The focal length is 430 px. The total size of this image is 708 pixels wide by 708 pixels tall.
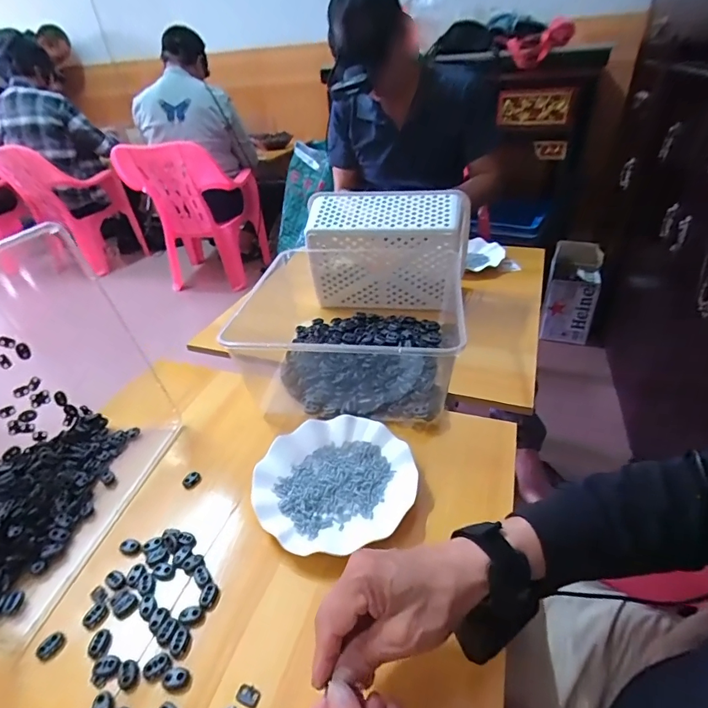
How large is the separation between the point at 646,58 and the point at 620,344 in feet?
2.974

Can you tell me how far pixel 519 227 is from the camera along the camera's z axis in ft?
5.616

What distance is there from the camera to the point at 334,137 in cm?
124.0

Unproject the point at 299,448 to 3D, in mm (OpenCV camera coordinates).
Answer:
(-69, 119, 542)

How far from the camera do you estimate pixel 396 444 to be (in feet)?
1.717

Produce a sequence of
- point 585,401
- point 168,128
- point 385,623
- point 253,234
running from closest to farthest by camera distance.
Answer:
point 385,623, point 585,401, point 168,128, point 253,234

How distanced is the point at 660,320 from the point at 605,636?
53.11 inches

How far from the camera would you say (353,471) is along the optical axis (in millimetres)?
506

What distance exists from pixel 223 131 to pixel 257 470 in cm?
180.9

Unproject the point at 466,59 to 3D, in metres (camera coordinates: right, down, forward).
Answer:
(0.382, -0.998, 1.446)

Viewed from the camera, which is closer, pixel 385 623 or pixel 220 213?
pixel 385 623

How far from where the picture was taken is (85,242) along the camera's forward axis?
2423 millimetres

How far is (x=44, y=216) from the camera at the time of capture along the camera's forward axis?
2269mm

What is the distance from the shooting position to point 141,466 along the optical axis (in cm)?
55.6

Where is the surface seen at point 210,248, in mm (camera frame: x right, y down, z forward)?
(-781, -573, 2332)

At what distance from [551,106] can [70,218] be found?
237.0cm

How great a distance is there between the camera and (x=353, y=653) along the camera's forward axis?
295 mm

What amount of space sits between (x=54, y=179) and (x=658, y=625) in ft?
8.932

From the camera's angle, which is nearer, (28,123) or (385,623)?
(385,623)

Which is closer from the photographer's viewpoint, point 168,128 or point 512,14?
point 512,14

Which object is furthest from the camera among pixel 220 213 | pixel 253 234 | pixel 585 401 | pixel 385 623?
pixel 253 234

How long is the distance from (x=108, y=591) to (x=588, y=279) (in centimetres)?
157.6

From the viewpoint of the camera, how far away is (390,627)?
0.288 metres
